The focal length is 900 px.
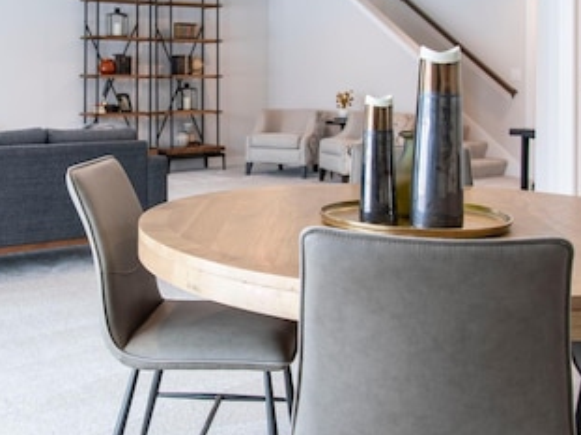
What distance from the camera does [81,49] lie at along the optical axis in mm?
9382

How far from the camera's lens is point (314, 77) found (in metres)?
10.5

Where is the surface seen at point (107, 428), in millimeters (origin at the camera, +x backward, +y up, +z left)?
(-2619, -618, 536)

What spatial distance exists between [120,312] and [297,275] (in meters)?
0.66

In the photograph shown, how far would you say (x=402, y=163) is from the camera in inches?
75.0

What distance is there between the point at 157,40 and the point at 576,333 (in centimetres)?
889

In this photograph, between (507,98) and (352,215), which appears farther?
(507,98)

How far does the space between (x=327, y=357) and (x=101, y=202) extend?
2.81 feet

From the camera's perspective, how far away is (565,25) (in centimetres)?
549

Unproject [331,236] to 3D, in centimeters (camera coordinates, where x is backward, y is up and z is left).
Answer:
(-127, -3, -6)

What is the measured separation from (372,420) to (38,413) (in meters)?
1.67

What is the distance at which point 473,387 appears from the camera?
1.31 metres

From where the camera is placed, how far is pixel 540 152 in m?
5.82

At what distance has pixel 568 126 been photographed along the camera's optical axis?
18.2 ft

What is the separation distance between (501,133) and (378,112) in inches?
325

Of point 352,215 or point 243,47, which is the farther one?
point 243,47

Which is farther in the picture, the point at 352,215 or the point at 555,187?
the point at 555,187

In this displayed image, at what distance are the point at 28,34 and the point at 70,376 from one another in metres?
6.60

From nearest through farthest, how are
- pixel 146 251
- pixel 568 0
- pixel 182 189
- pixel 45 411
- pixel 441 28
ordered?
pixel 146 251, pixel 45 411, pixel 568 0, pixel 182 189, pixel 441 28

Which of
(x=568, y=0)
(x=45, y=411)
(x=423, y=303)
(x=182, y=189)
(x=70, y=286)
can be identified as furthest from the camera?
(x=182, y=189)

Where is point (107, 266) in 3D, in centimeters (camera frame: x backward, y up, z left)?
(-197, -11, 40)

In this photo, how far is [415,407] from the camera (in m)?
1.33

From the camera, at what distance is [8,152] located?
4.47 meters
